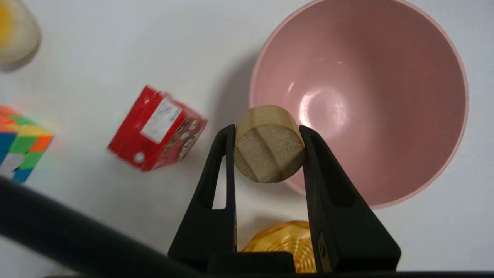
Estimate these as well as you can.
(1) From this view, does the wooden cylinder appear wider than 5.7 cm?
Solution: Nope
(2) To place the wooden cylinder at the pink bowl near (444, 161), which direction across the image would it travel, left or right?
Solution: right
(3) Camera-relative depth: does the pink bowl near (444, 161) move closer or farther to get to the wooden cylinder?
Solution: closer
